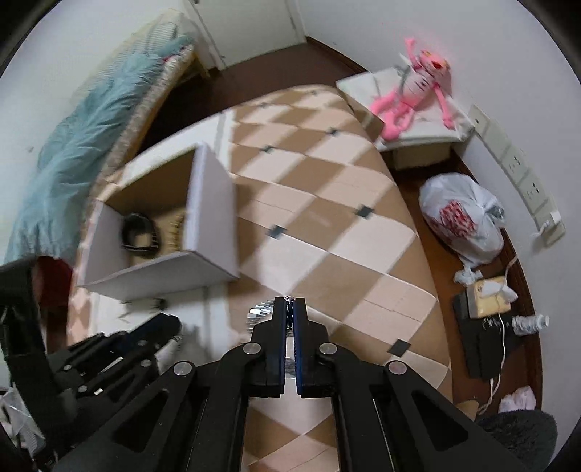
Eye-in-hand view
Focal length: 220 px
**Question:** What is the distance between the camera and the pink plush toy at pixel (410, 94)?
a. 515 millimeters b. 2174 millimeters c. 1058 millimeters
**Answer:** a. 515 millimeters

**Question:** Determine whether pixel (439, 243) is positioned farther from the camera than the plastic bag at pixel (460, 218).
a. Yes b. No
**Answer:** a. Yes

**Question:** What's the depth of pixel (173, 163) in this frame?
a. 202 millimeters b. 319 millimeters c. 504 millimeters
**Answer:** a. 202 millimeters

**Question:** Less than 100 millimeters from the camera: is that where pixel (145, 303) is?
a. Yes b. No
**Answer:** b. No

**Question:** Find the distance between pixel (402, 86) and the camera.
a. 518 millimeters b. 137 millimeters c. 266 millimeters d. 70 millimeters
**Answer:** a. 518 millimeters

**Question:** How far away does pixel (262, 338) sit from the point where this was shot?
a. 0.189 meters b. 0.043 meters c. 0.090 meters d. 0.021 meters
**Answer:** c. 0.090 meters

